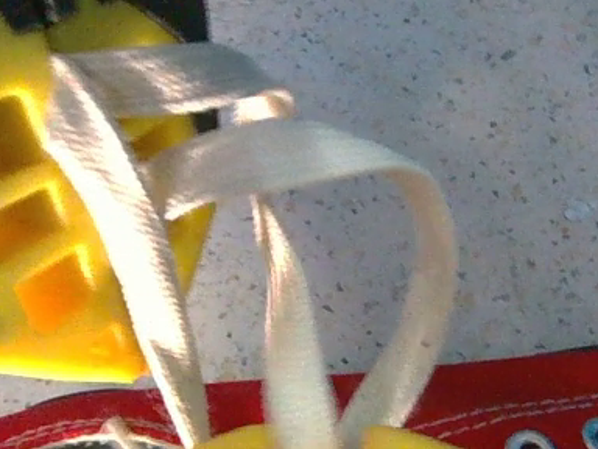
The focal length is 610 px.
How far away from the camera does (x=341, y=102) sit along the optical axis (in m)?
0.223

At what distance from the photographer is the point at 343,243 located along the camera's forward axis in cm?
19.9

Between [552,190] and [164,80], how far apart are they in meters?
0.146

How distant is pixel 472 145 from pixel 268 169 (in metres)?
0.141

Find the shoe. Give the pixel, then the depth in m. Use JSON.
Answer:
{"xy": [558, 393], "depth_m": 0.129}

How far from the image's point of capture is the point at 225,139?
0.260 ft

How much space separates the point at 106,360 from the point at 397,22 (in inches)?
7.18

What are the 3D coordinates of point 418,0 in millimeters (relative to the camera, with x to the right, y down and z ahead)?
(46, -87, 235)

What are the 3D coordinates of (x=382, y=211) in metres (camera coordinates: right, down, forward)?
(0.027, -0.004, 0.200)

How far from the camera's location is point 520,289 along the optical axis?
17.8cm

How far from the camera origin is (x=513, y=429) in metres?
0.123

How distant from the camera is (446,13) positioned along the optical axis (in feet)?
0.753

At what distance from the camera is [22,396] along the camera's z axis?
203 millimetres

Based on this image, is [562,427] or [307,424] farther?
[562,427]

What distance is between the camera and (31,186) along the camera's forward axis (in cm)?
7.5

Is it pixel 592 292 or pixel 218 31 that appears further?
pixel 218 31

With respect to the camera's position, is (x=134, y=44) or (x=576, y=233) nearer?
(x=134, y=44)

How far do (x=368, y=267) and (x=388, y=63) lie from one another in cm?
8.1
